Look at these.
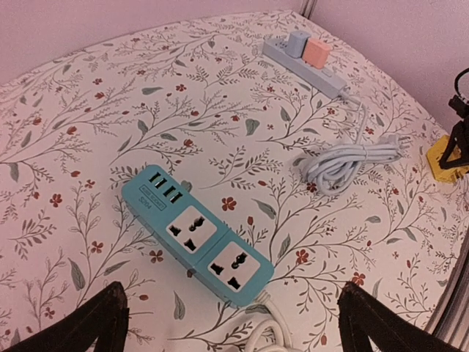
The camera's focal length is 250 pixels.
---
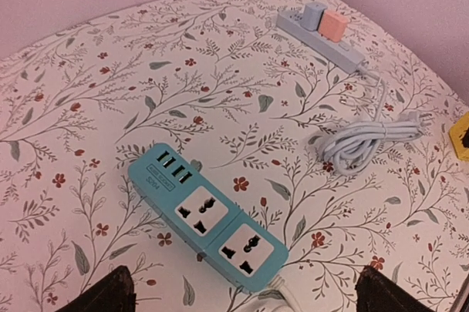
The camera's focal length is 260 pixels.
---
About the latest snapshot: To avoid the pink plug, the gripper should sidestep left.
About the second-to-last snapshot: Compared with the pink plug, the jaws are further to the left in the image.
